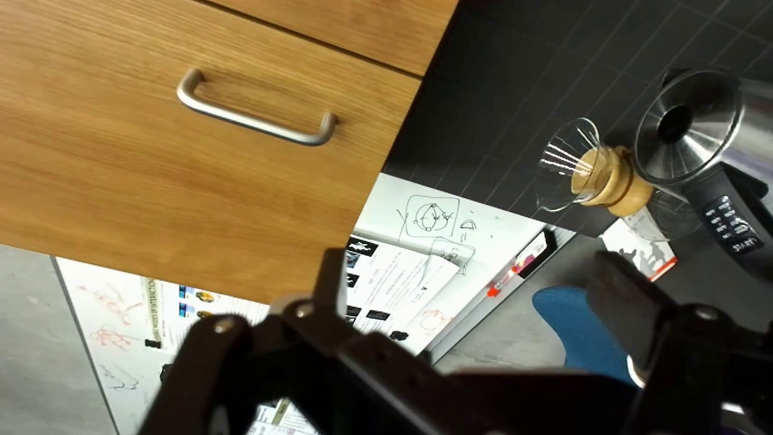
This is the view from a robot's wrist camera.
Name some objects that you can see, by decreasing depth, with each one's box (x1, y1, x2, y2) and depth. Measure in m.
1. whiteboard: [56, 258, 174, 435], 1.685 m
2. white paper poster: [158, 282, 270, 353], 1.601 m
3. white paper poster: [345, 236, 458, 333], 1.324 m
4. whiteboard: [354, 173, 545, 354], 1.148 m
5. blue chair: [532, 286, 635, 385], 1.097 m
6. stainless steel electric kettle: [633, 70, 773, 281], 0.395 m
7. wooden cabinet: [0, 0, 419, 302], 0.388 m
8. wooden cabinet: [213, 0, 457, 76], 0.281 m

